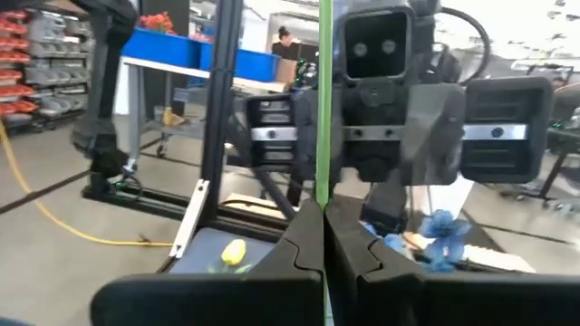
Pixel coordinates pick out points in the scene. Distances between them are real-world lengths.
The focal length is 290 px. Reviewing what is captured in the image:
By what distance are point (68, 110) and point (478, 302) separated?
443.2cm

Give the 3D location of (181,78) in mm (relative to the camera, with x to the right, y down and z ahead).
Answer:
(-1131, -869, 2970)

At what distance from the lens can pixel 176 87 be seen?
2.982 m

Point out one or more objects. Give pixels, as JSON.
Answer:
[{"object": "thin green flower stem", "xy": [323, 100]}]

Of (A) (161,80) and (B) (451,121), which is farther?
(A) (161,80)

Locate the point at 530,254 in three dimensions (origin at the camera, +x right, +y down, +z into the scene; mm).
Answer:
(2166, 831, 2657)

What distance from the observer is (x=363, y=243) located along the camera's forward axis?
72mm

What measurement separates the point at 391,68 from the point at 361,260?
0.149 meters

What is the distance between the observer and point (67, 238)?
5.665 ft

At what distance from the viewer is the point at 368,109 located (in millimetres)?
183

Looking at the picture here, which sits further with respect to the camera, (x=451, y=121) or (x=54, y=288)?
(x=54, y=288)

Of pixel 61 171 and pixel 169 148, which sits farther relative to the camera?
pixel 169 148

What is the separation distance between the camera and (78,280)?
147.2 cm

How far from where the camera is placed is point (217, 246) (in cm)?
56.7

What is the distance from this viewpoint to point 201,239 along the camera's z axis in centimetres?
57.8

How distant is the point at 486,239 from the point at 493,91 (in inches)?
126.95

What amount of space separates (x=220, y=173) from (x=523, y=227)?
12.250ft

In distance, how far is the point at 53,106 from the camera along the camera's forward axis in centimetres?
334.3
